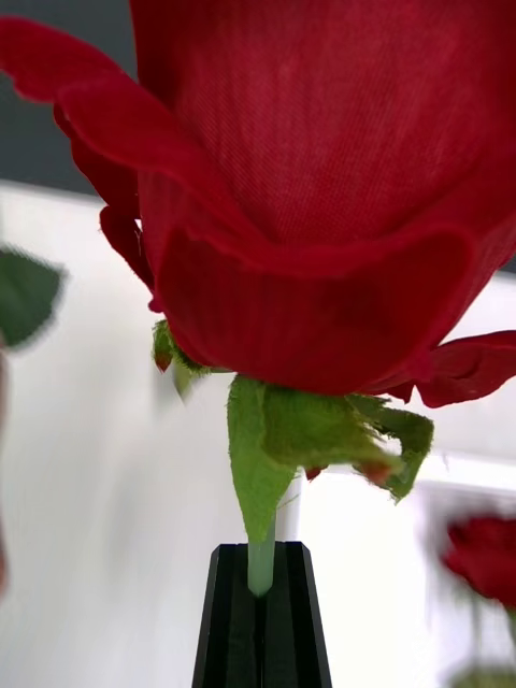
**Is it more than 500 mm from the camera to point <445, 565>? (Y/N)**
N

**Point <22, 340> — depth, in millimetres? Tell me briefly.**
340 mm from the camera.

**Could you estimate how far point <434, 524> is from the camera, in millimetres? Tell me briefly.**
Roughly 344 mm.

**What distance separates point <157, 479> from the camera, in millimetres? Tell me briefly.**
About 336 mm.

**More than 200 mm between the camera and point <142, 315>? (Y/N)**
Y

